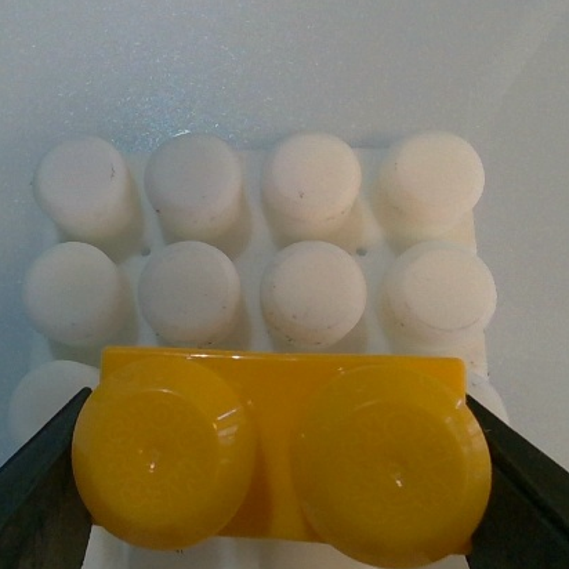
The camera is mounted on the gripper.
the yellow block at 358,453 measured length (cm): 5.6
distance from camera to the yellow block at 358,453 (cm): 7.1
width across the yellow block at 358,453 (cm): 2.8
